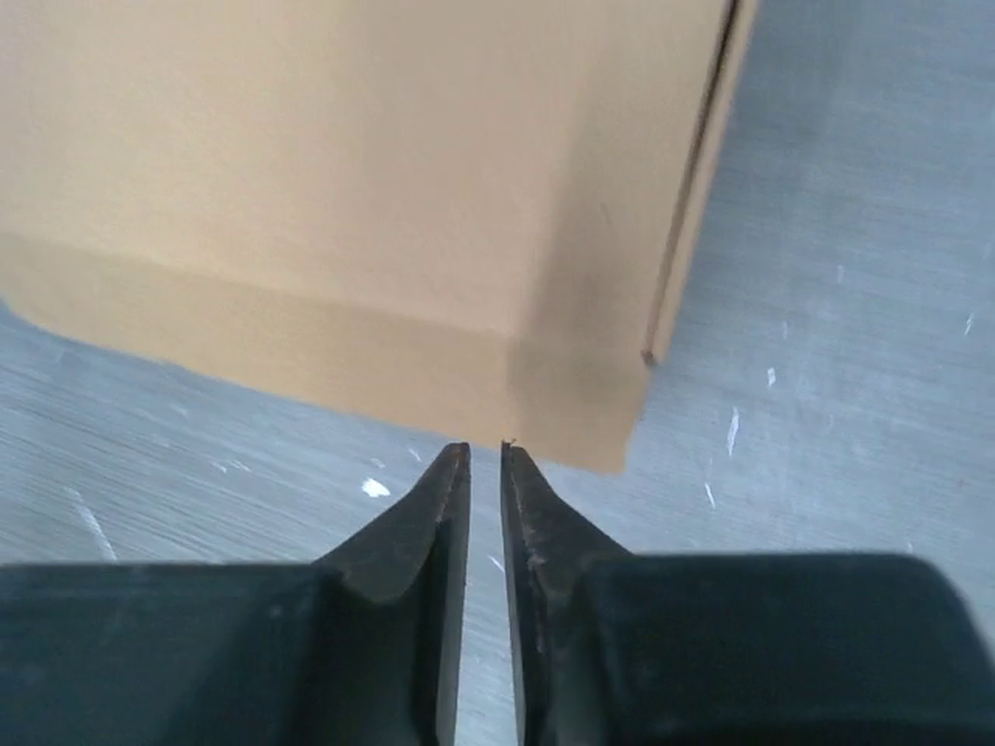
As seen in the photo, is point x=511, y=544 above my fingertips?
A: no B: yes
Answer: A
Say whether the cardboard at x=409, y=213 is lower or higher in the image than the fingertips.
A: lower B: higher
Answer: B
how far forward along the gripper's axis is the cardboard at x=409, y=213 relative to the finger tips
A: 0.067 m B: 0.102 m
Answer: A
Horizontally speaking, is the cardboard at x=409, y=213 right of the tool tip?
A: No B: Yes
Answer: A
